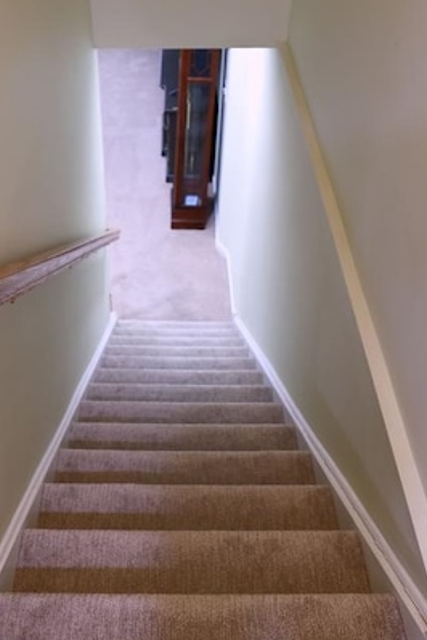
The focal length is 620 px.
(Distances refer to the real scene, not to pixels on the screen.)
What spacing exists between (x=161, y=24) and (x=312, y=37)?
1024mm

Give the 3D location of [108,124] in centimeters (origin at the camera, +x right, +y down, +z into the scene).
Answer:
(-120, -225, 678)

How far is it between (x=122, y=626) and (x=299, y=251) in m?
1.66

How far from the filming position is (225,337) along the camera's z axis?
4.77 metres

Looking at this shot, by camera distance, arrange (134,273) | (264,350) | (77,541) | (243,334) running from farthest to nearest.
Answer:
1. (134,273)
2. (243,334)
3. (264,350)
4. (77,541)

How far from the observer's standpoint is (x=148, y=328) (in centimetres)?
518

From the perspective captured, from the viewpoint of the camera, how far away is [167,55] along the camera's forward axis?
6.26 meters

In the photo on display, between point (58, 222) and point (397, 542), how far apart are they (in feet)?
5.17

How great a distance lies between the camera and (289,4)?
3.00 metres

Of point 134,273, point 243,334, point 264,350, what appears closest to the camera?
point 264,350

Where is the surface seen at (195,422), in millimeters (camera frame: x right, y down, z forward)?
(-94, 441, 2890)

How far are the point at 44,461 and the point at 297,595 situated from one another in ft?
2.96

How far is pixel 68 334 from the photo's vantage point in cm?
263

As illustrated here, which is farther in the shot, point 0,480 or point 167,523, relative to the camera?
point 167,523

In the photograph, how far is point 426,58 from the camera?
1.29 m

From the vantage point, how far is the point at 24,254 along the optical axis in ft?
5.82

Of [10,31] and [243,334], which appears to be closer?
[10,31]

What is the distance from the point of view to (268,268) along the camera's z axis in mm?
3562

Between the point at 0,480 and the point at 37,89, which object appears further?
the point at 37,89

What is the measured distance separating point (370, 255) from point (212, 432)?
118 centimetres

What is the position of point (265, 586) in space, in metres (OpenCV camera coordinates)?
(0.12, 0.65, 1.66)

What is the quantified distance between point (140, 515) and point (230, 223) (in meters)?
3.94

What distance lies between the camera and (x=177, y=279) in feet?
20.7
